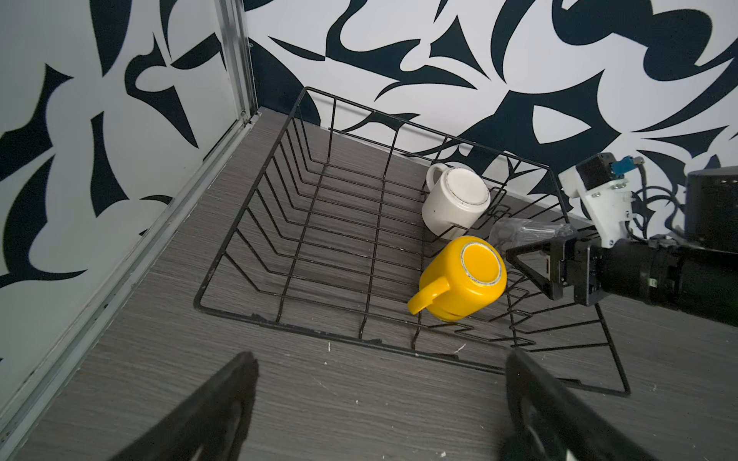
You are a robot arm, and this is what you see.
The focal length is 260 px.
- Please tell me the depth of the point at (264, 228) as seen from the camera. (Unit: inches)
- Approximately 15.0 in
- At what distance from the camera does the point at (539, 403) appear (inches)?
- Approximately 3.0 in
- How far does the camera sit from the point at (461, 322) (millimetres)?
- Approximately 386 mm
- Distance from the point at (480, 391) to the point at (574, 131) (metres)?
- Approximately 0.475 m
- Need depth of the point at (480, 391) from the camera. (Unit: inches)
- Approximately 13.5 in
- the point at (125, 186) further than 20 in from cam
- No
